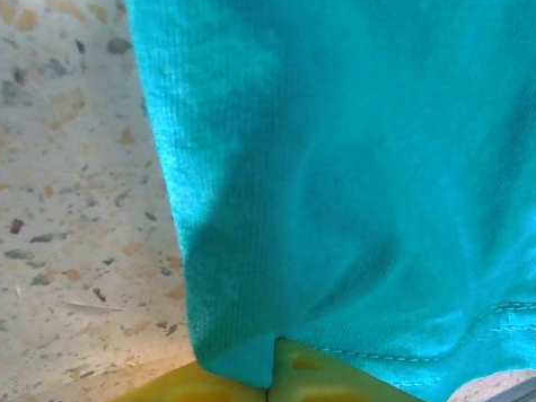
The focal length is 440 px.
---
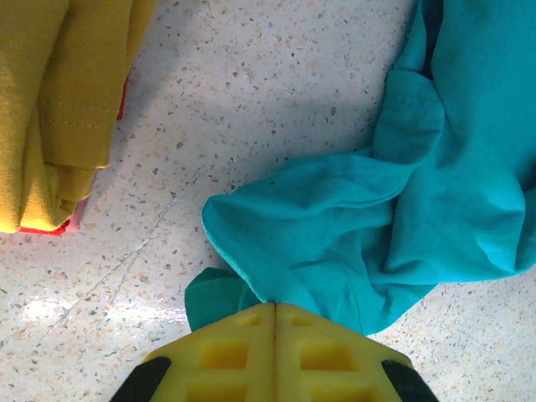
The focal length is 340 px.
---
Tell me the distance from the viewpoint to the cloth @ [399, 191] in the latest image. 20.6 cm
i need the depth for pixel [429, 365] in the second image 27.4 cm
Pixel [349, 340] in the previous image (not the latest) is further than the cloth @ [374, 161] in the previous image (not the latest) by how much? 2.1 cm
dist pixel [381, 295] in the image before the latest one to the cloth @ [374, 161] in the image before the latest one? 3.3 cm
